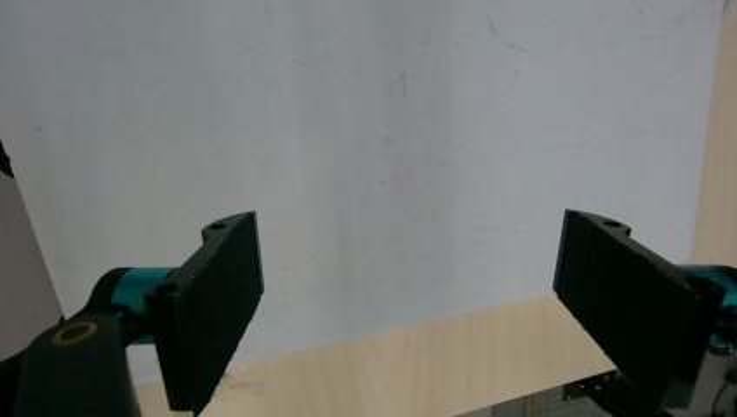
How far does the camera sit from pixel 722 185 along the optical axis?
342 millimetres

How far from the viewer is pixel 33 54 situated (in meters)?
0.20

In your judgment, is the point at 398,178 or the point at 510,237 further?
the point at 510,237

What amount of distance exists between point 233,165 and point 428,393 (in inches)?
10.13

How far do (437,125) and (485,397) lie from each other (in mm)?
258

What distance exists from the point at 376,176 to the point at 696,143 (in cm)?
28.0

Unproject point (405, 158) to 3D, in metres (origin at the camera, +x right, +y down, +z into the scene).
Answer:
(0.026, -0.034, 0.264)

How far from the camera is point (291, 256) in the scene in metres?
0.26

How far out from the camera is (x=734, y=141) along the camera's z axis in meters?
0.34

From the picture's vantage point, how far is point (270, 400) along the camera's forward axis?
0.999 ft

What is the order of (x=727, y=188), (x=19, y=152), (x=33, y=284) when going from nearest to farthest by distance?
(x=19, y=152) < (x=727, y=188) < (x=33, y=284)

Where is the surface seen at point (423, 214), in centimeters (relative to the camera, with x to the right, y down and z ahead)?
(4.0, 0.5, 27.6)

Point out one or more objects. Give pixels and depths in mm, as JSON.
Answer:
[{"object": "wooden table", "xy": [452, 365], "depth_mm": 336}]

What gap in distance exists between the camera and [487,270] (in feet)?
0.98

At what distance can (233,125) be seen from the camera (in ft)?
0.77

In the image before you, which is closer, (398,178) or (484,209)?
(398,178)

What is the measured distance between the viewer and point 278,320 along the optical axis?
27.0cm

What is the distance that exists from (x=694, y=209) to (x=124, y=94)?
453mm
